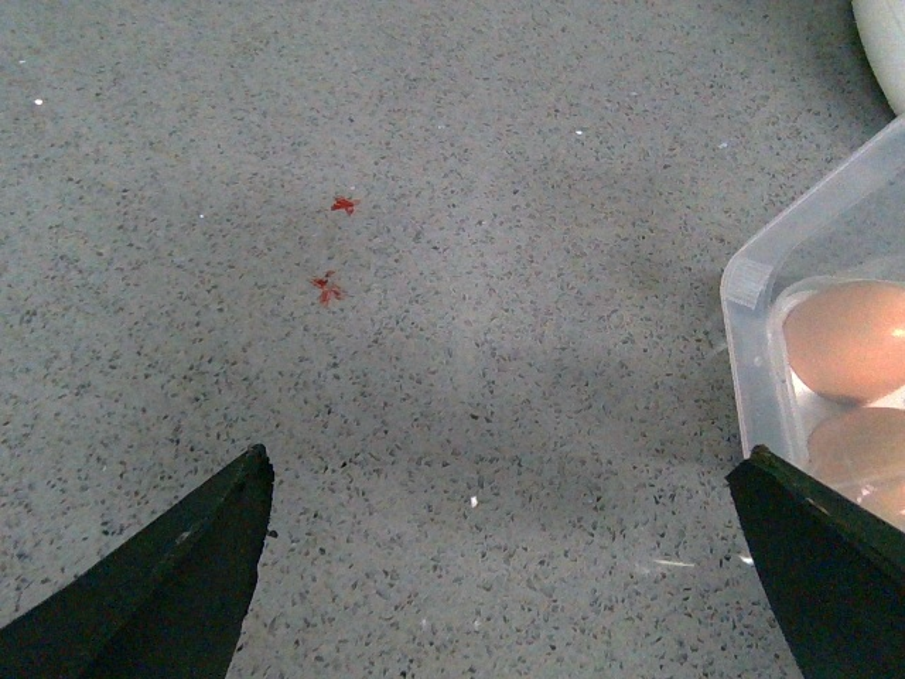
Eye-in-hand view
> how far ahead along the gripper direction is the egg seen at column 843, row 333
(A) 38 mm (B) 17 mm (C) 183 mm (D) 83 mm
(D) 83 mm
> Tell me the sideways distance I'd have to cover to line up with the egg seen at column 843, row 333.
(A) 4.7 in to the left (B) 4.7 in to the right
(B) 4.7 in to the right
